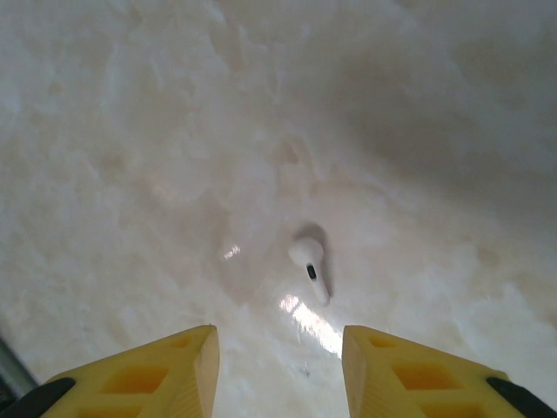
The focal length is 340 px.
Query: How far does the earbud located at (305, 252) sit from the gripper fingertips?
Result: 7.3cm away.
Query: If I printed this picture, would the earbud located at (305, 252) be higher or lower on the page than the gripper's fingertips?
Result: In the picture, the earbud located at (305, 252) appears higher than the gripper's fingertips.
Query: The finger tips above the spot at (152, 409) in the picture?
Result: Yes.
